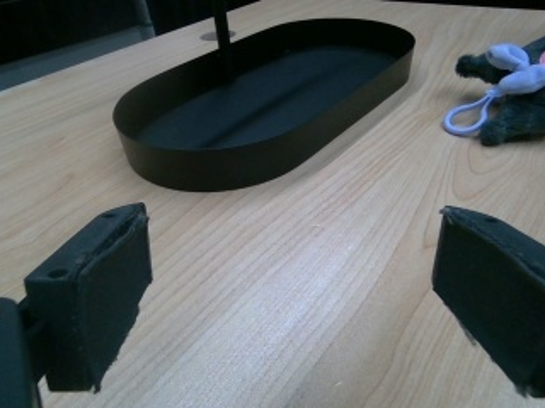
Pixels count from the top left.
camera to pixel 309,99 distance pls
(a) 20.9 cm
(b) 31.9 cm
(b)
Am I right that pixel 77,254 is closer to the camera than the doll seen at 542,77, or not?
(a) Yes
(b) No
(a)
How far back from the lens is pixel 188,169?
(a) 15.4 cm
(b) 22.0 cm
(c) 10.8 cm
(b)
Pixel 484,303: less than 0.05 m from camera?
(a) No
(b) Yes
(a)
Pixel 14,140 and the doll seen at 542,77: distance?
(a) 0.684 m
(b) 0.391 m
(b)
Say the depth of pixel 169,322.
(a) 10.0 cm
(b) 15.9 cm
(b)
